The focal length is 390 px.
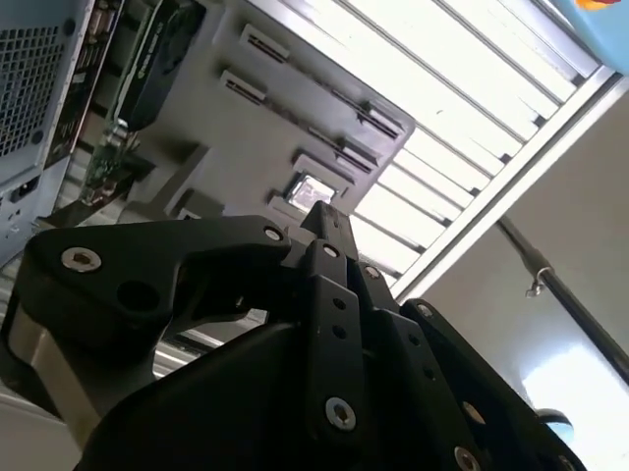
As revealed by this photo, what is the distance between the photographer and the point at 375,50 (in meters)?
0.307

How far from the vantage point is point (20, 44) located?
20.3cm

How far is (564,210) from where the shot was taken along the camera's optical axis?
4.020ft

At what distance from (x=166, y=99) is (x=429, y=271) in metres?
0.306

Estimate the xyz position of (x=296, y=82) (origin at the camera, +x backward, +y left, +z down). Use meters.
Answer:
(-0.313, 0.014, -0.123)

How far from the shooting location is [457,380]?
9.5 centimetres

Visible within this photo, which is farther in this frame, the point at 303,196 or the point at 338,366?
the point at 303,196

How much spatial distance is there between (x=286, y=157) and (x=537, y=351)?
1.678 m

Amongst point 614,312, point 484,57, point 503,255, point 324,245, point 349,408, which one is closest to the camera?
point 349,408

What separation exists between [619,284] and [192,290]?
67.90 inches

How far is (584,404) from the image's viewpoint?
1.796m

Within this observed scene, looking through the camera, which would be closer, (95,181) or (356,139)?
(95,181)

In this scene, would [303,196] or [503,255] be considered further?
[503,255]

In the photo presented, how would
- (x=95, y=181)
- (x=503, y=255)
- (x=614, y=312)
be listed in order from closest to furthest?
(x=95, y=181)
(x=503, y=255)
(x=614, y=312)

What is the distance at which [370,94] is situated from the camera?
31.9 cm

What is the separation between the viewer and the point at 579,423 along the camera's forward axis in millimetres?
1879

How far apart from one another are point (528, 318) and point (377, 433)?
1.688 metres

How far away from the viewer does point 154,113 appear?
291 mm

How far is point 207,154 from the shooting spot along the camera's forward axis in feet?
1.131

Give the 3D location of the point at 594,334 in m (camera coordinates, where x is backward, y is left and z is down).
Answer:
(-0.413, -0.301, 0.107)

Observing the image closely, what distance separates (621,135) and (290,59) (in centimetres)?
122.3

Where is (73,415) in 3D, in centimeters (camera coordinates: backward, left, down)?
(-6.3, 3.9, 3.0)

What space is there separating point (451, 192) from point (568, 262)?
4.058ft
